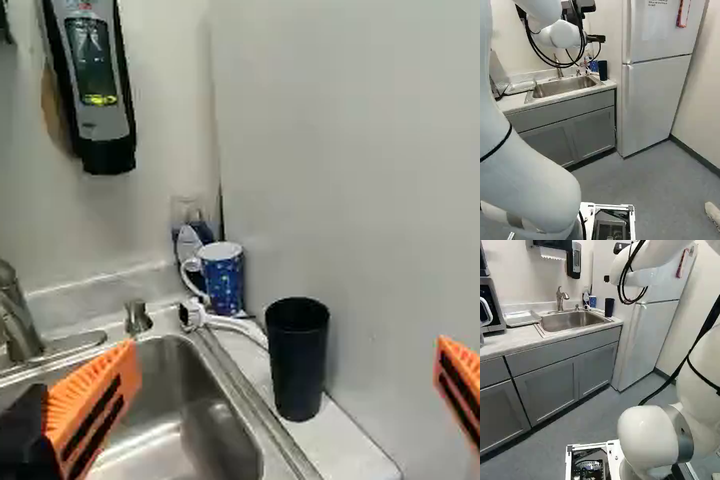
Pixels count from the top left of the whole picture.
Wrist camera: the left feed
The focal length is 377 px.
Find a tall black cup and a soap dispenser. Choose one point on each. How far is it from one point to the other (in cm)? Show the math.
Tall black cup: at (299, 357), depth ≈ 48.8 cm
Soap dispenser: at (90, 73), depth ≈ 57.5 cm
Offset in the image plane ≈ 52.1 cm
Depth offset = 57.5 - 48.8 = 8.7 cm
Distance = √(offset in the image plane² + depth offset²) = √(52.1² + 8.7²) = 52.8 cm
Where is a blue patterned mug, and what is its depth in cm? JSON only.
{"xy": [221, 278], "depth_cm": 74.3}
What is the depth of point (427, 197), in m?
0.36
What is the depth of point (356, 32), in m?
0.39
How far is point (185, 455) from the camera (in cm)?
71.4
